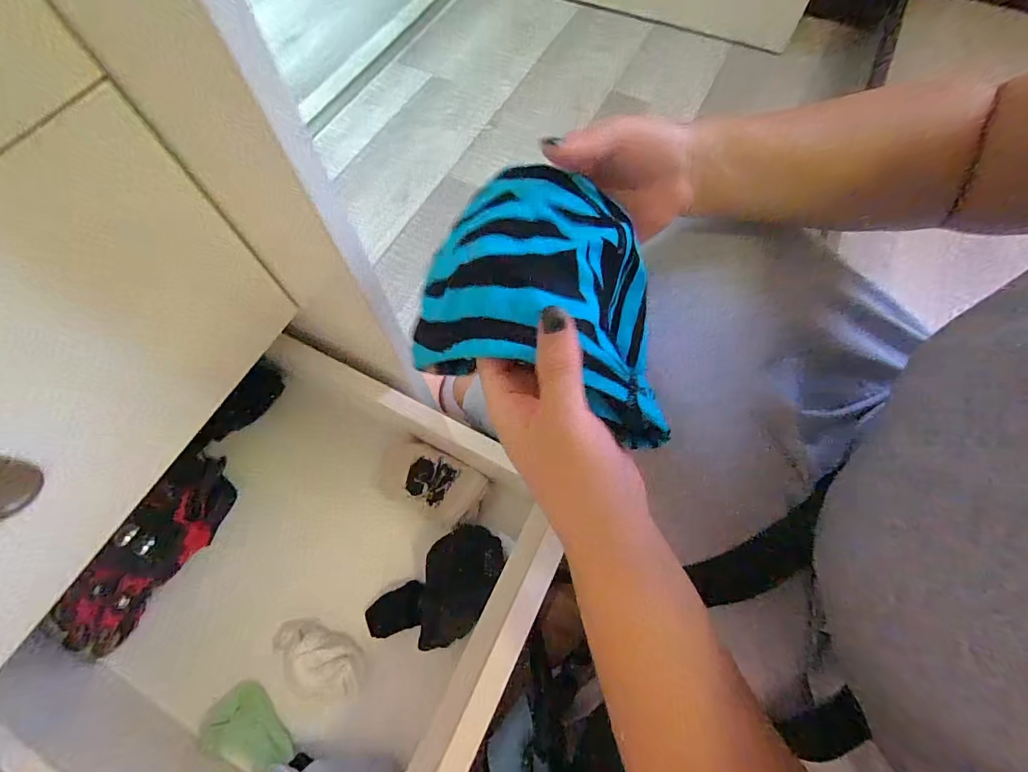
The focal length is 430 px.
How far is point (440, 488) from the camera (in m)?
0.451
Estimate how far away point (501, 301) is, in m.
0.206
